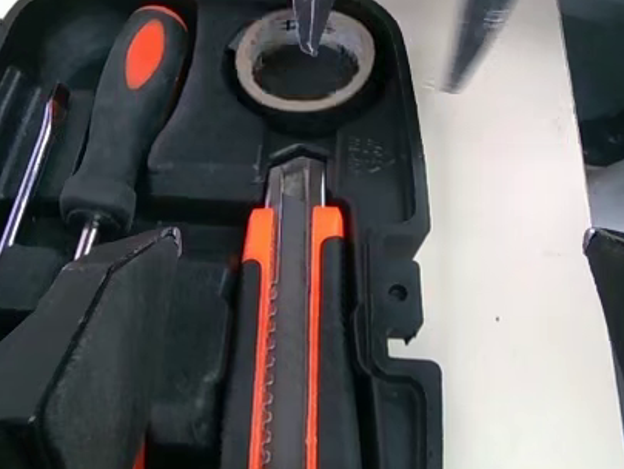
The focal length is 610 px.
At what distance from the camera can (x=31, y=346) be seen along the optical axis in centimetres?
6.8

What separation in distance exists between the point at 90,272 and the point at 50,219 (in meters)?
0.116

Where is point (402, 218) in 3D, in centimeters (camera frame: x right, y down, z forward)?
(2.6, -0.5, 17.4)

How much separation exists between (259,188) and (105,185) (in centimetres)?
4.5

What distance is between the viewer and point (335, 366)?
15.2cm

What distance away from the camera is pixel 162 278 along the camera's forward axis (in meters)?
0.099

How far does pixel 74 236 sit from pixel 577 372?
0.498ft

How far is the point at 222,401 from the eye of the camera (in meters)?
0.153

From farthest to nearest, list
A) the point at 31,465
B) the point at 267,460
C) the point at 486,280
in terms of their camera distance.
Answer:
the point at 486,280
the point at 267,460
the point at 31,465

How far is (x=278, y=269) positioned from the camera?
0.561 feet

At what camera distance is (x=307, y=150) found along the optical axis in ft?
0.640

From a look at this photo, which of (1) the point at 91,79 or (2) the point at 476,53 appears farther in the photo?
(1) the point at 91,79

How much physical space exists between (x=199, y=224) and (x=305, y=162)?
0.126ft

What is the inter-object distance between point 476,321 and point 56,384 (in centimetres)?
14.2

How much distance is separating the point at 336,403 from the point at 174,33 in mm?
140

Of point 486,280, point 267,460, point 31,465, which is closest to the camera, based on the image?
point 31,465

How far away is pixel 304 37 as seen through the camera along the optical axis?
190 mm

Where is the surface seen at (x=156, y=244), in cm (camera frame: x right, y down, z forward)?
(-2.4, 0.2, 9.6)

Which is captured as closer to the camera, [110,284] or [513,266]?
[110,284]

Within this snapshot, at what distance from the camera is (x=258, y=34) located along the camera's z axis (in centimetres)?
20.9

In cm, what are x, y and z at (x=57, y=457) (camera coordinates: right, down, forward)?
(-2.6, 2.3, 6.3)

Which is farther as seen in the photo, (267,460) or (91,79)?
(91,79)

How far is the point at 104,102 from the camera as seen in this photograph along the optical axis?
7.60 inches
